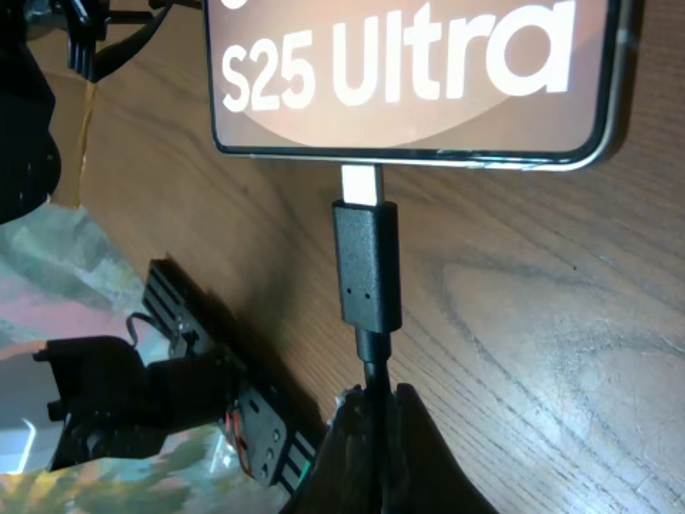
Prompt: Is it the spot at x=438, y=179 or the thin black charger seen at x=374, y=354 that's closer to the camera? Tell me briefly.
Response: The thin black charger seen at x=374, y=354.

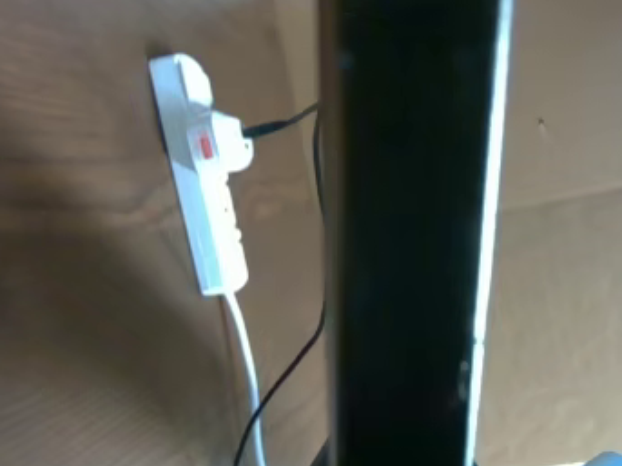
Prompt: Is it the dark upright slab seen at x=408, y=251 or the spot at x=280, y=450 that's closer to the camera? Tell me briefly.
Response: The dark upright slab seen at x=408, y=251.

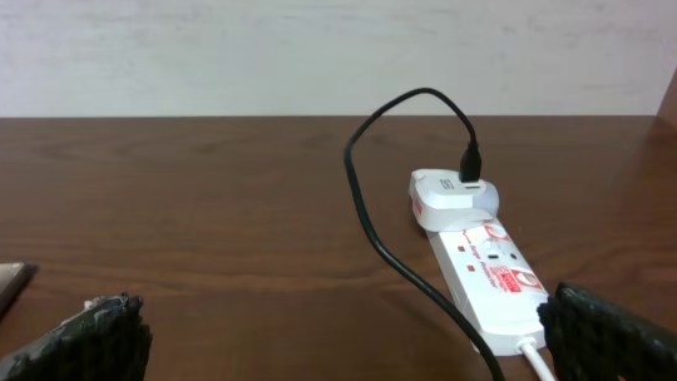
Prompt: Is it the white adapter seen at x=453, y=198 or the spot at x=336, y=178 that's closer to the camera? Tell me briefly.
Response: The white adapter seen at x=453, y=198.

